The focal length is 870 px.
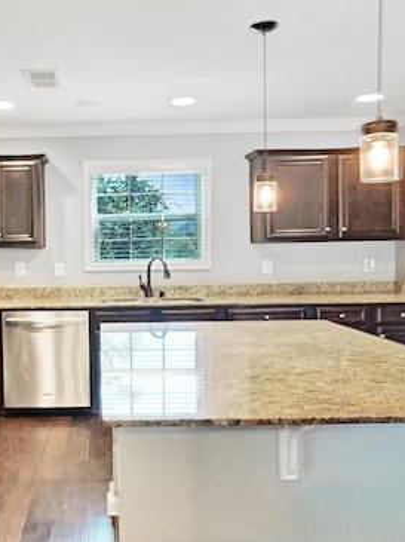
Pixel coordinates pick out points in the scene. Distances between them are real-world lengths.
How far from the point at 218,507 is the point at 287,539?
0.23 metres

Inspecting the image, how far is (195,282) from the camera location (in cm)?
762

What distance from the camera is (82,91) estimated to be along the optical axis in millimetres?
6036

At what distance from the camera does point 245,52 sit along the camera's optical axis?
16.9 ft

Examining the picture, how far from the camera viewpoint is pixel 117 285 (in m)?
7.58

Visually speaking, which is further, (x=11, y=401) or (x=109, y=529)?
(x=11, y=401)

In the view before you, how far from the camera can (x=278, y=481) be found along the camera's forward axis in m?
2.59

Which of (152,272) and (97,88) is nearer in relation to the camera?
(97,88)

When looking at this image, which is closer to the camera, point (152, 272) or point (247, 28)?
point (247, 28)

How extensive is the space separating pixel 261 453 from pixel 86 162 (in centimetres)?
535

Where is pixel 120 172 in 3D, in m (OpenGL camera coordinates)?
(-0.71, 0.82, -7.63)

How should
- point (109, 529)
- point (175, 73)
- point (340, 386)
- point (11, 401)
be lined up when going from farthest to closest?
point (11, 401)
point (175, 73)
point (109, 529)
point (340, 386)

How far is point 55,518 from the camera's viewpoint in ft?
13.4

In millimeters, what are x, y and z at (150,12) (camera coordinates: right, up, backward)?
(-254, 1183, -4289)

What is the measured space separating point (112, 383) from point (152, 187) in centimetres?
512

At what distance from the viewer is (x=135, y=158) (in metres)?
7.66

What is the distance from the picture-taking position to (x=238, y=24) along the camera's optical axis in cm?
455

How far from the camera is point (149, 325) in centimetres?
473

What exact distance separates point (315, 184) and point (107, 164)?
1746 mm

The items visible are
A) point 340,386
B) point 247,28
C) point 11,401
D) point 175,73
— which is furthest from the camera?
point 11,401

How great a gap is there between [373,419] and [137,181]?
5.84 meters

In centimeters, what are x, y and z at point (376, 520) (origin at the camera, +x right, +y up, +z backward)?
(52, -75, -261)

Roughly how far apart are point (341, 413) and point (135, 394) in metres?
0.63
